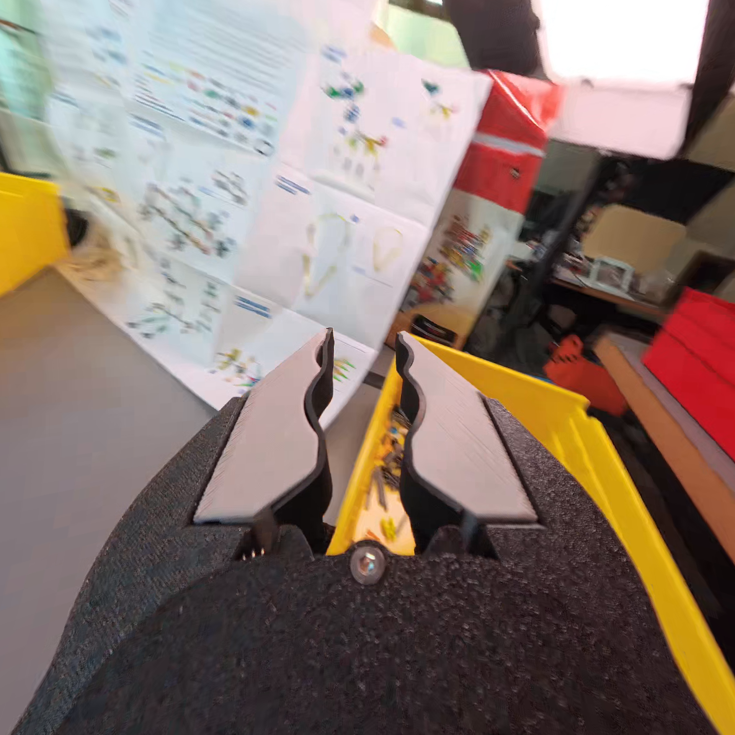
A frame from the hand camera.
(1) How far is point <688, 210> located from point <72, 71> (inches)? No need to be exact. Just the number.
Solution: 77
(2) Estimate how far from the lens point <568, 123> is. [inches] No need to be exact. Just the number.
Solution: 14
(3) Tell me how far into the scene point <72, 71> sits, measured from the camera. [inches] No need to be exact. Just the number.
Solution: 15
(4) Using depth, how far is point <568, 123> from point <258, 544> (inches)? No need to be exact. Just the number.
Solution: 20
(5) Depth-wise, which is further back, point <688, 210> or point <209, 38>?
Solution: point <688, 210>
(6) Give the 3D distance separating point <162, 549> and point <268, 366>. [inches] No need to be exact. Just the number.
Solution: 12
